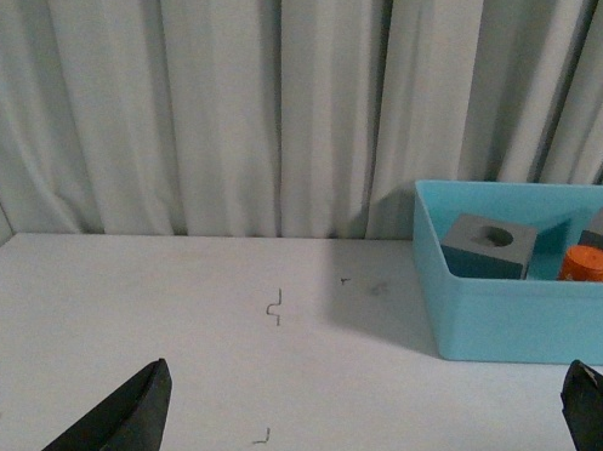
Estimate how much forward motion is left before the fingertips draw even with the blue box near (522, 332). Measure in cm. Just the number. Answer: 28
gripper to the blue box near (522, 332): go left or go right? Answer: right
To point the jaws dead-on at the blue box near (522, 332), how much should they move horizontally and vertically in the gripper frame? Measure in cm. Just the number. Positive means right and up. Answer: 19, -21
